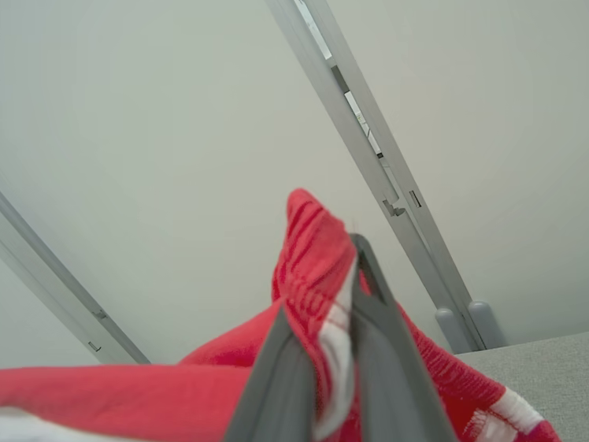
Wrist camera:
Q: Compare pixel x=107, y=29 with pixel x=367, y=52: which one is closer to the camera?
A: pixel x=367, y=52
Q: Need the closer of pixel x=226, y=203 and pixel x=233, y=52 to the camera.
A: pixel x=233, y=52
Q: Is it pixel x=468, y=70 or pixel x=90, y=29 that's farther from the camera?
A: pixel x=90, y=29
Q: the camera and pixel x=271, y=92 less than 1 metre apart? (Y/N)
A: Y
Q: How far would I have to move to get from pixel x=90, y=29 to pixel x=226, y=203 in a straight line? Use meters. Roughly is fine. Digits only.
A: 0.42
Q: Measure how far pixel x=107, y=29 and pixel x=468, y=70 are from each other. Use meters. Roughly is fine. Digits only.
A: 0.66
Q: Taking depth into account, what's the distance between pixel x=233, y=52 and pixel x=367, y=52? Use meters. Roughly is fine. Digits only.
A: 0.24
